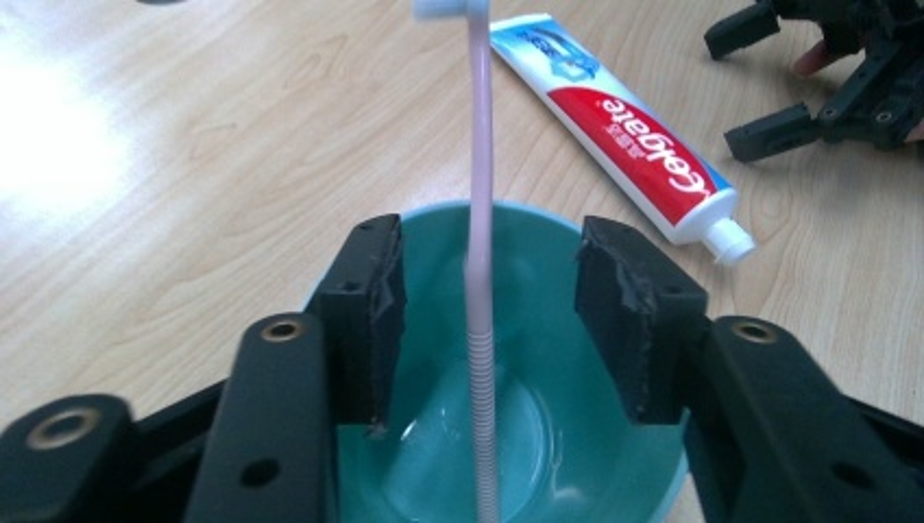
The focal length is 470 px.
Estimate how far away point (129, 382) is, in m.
0.187
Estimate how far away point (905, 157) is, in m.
0.293
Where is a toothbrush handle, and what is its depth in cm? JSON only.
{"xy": [480, 219], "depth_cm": 10.6}
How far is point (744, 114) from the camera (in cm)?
30.5
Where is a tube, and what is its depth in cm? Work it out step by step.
Position in the image: (622, 120)
Opposite edges: (597, 160), (646, 111)
Apparent span = √((646 - 597)² + (160 - 111)²) = 69 px
Real span ≈ 3.5 cm
Distance = focal length × real span / apparent span = 470 × 3.5 / 69 = 23.8 cm
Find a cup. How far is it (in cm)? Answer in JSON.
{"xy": [524, 360], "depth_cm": 17.5}
